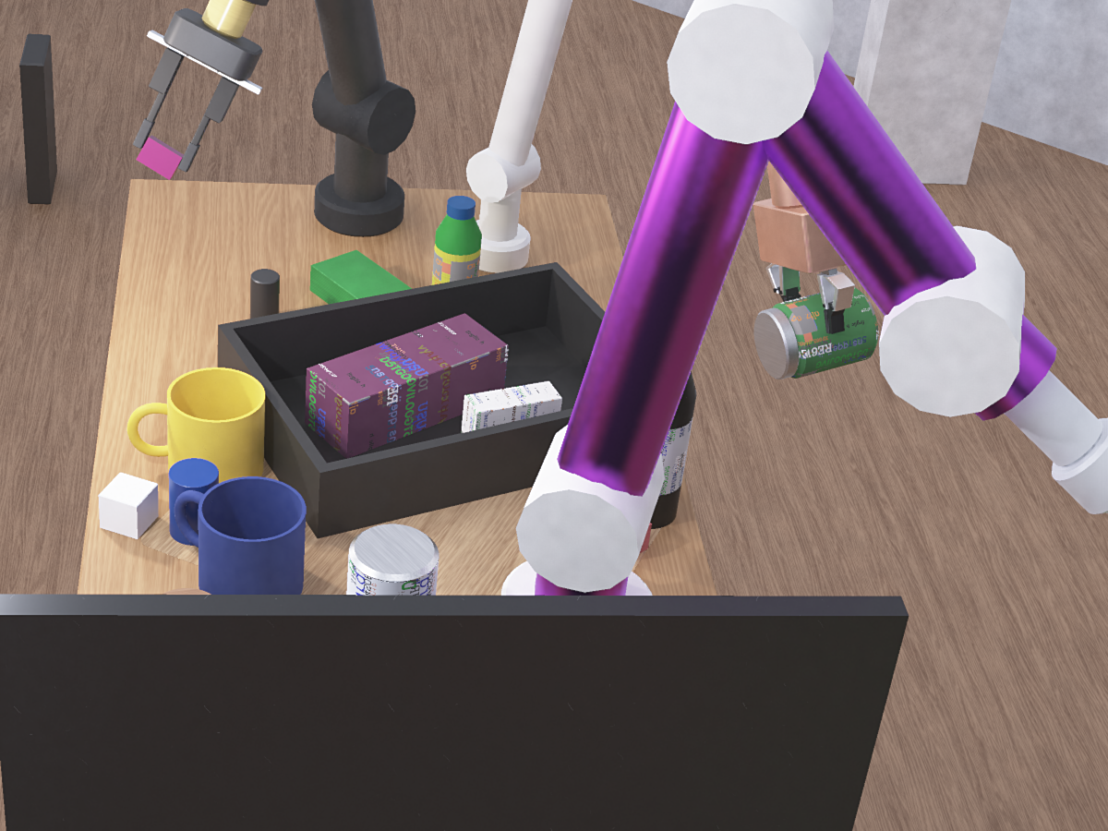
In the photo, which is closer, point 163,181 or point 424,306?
point 424,306

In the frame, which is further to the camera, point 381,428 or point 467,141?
point 467,141

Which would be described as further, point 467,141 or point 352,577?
point 467,141

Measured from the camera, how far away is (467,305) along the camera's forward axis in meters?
2.055

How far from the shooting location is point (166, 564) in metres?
1.741

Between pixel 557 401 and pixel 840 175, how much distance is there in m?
0.549

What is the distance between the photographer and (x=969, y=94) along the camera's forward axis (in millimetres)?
4479

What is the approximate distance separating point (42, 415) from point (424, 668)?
2389mm

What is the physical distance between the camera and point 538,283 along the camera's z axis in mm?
2086

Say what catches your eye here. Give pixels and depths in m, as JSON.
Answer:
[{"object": "jar", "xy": [807, 339], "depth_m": 1.965}, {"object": "bottle", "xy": [457, 243], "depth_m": 2.082}]

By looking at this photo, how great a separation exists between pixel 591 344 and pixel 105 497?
21.45 inches

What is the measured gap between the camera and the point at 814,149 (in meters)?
1.388

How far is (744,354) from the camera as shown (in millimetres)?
3912

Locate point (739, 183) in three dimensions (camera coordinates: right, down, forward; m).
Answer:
(0.134, -0.168, 1.421)

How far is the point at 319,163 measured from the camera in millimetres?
4391

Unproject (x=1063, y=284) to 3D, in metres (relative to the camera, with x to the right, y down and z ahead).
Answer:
(1.107, -0.284, 4.273)

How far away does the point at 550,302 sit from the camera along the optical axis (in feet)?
6.901

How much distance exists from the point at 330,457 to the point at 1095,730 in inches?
65.99
